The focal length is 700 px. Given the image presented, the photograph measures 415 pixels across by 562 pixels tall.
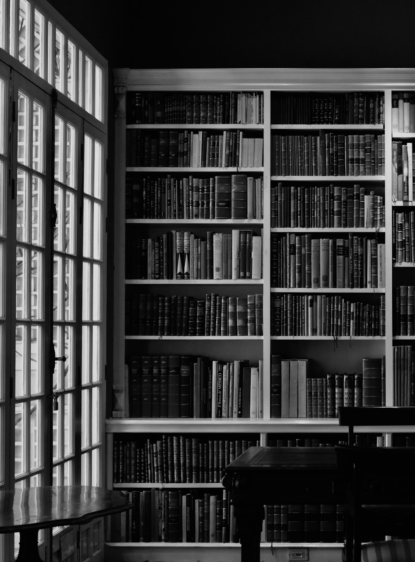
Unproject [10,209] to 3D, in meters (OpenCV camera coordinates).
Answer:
(-0.80, -0.29, 2.83)

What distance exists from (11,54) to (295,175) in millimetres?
1945

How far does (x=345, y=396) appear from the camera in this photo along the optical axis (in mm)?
4168

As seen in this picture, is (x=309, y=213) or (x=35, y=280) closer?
(x=35, y=280)

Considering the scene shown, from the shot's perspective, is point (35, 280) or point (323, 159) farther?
point (323, 159)

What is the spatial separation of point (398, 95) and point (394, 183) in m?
0.55

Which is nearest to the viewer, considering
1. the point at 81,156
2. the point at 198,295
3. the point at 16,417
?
the point at 16,417

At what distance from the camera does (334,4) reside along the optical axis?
4559 millimetres

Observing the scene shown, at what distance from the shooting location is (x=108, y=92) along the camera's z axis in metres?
4.20

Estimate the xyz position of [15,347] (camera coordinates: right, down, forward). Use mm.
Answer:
(-796, 278, 2896)

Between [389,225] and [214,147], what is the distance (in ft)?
3.83

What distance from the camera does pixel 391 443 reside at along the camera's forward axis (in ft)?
13.1

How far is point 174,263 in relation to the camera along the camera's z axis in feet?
14.0

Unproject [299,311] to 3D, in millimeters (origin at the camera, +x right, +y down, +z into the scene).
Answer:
(558, 183, 4211)

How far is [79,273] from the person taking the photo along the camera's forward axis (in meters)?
3.64

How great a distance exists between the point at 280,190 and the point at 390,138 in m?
0.73

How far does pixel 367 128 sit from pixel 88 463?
2550 millimetres

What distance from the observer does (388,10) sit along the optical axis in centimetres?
455

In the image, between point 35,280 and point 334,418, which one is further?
point 334,418

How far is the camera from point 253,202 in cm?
427

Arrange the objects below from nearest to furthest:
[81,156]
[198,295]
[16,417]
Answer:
[16,417], [81,156], [198,295]

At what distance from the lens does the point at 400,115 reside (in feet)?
13.9

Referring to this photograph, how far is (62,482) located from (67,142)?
169 cm
